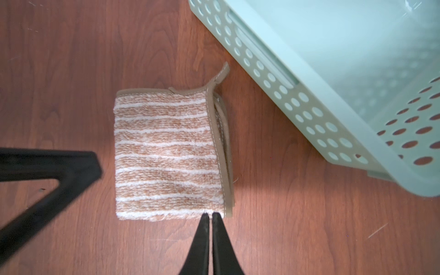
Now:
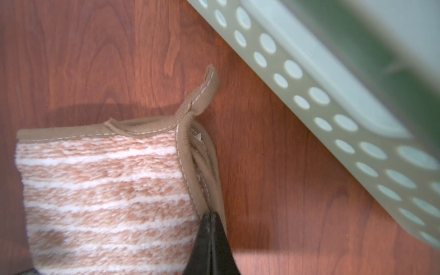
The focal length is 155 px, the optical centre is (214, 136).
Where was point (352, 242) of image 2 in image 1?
[299, 170]
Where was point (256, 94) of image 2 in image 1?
[246, 83]
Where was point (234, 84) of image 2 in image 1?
[233, 77]
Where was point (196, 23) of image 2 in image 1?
[213, 42]
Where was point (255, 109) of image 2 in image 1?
[245, 91]
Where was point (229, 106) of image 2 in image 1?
[230, 89]
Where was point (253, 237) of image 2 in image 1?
[240, 166]
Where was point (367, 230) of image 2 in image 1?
[308, 164]
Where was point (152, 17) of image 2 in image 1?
[188, 38]
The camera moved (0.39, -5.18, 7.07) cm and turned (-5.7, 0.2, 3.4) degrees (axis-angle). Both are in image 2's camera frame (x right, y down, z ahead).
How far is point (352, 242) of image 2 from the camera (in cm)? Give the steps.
Same point in image 1: (299, 170)
Lens distortion: small, but non-square pixels can throw off triangulation
Depth ≈ 10.0 cm
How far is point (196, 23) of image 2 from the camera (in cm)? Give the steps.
Same point in image 1: (213, 42)
Lens distortion: small, but non-square pixels can throw off triangulation
Depth ≈ 11.1 cm
